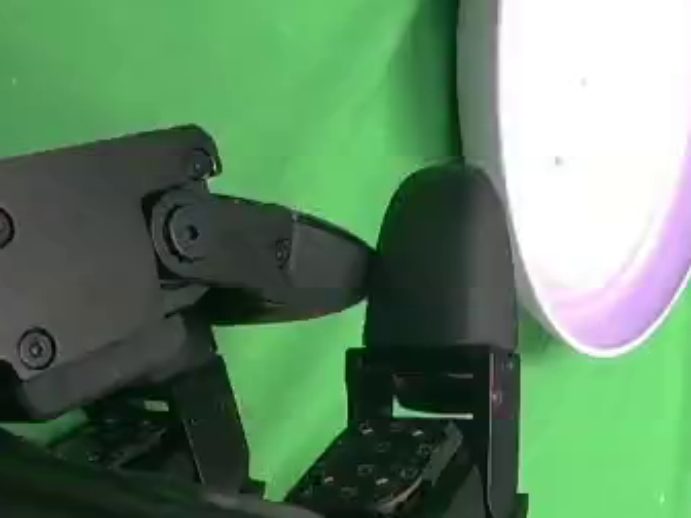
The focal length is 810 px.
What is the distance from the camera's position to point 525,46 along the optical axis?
0.855 feet

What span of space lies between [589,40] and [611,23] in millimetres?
16

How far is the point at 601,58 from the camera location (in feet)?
0.97

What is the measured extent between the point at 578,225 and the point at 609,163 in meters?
0.03

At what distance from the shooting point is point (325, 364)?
213 millimetres

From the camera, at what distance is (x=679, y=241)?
342 mm

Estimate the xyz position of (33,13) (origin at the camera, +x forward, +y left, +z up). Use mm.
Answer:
(148, 54, 42)

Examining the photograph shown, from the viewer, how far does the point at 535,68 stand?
0.880 feet

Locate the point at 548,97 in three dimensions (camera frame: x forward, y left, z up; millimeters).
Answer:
(276, -68, 54)

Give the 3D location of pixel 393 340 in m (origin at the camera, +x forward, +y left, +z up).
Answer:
(0.131, -0.008, -0.013)

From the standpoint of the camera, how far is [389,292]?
133 millimetres

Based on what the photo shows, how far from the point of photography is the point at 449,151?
0.809ft

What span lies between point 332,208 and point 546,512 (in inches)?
7.91

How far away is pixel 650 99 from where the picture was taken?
1.065 feet

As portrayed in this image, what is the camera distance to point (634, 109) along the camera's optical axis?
317 mm
